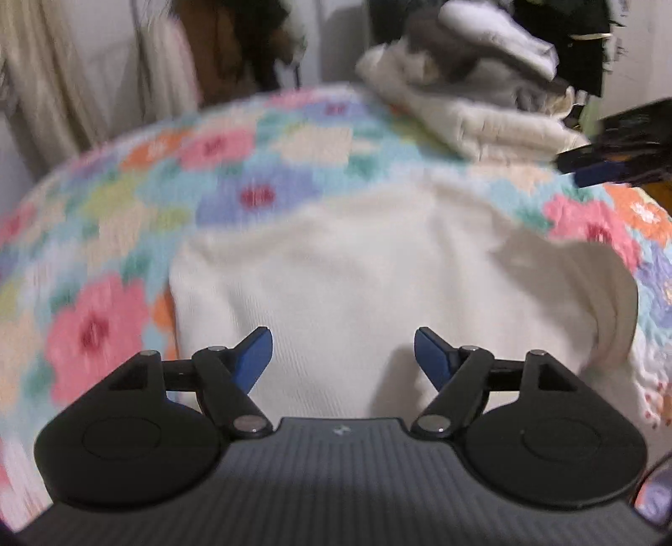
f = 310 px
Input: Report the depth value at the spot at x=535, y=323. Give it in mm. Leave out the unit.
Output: 186
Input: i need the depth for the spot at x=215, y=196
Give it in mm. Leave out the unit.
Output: 382
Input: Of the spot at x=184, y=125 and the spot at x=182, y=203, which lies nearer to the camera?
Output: spot at x=182, y=203
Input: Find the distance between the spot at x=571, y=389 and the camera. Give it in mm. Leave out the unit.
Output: 66
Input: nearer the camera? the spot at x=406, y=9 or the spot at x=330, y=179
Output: spot at x=330, y=179
